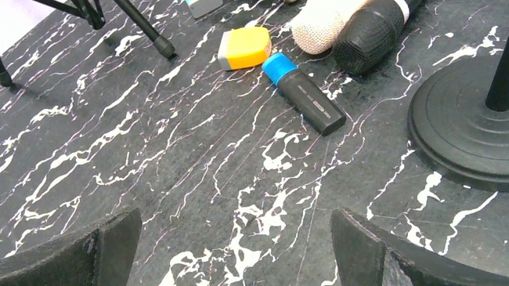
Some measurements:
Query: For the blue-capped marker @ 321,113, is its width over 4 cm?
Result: No.
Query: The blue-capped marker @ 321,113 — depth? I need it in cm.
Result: Approximately 28.6 cm.
